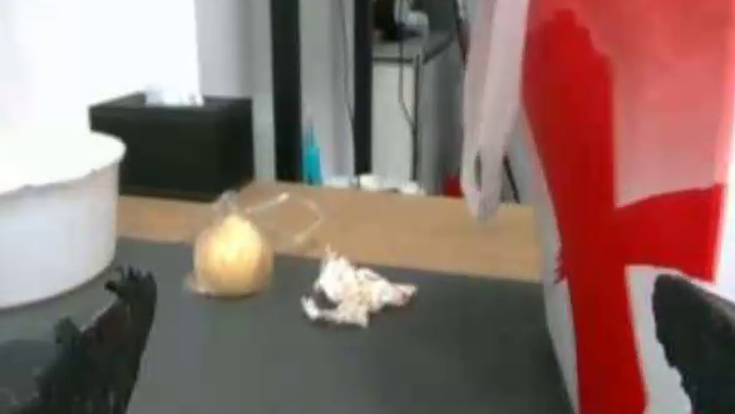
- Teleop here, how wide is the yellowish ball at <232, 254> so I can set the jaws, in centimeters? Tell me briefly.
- I'd estimate 7.6cm.
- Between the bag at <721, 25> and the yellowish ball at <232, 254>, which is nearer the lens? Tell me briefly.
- That would be the bag.
